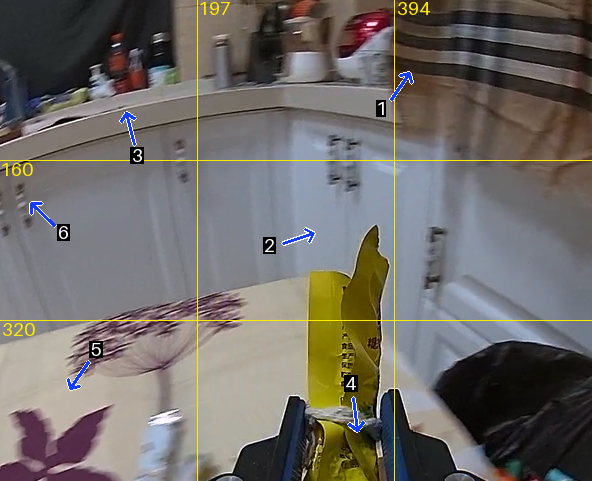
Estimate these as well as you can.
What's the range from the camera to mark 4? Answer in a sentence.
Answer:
Seen from the camera, mark 4 lies at a depth of 4.0 inches.
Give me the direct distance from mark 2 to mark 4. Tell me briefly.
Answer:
The Euclidean distance from mark 2 to mark 4 measures 40.4 inches.
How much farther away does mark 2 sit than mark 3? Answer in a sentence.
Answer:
How much farther mark 2 is than mark 3 from the camera: 8.7 inches.
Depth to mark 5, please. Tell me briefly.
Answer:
By my estimate, mark 5 is 10.8 inches from the camera.
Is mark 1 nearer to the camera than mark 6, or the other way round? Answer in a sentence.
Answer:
The nearer to the camera, of mark 6 and mark 1, is mark 1.
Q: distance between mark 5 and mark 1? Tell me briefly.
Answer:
The 3D distance between mark 5 and mark 1 comes to 21.8 inches.
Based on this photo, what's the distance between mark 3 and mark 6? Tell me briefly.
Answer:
The distance separating mark 3 and mark 6 is roughly 13.0 inches.
